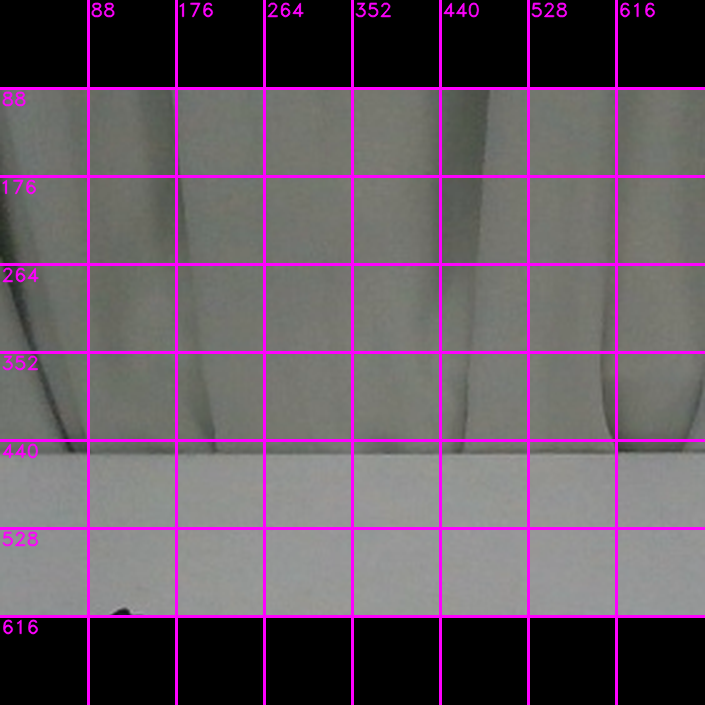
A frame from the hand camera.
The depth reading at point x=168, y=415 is 23.3in.
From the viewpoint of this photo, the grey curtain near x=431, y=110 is 18.3in away.
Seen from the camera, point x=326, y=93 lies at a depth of 17.9in.
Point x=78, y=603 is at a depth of 19.4in.
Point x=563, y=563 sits 19.7in from the camera.
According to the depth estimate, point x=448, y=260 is 20.2in from the camera.
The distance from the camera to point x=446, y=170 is 19.1in.
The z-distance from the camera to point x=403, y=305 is 20.6in.
